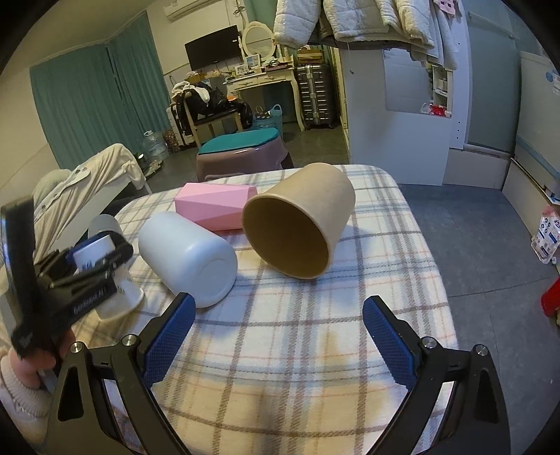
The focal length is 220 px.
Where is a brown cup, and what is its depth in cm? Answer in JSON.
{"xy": [294, 223], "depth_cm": 23.4}
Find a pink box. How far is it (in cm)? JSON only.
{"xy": [214, 206], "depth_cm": 24.0}
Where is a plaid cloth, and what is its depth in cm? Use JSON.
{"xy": [277, 368], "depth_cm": 14.3}
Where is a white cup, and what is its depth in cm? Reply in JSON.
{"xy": [127, 297], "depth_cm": 18.2}
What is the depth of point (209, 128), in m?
1.98
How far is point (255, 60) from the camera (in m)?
1.83
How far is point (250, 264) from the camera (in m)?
0.23
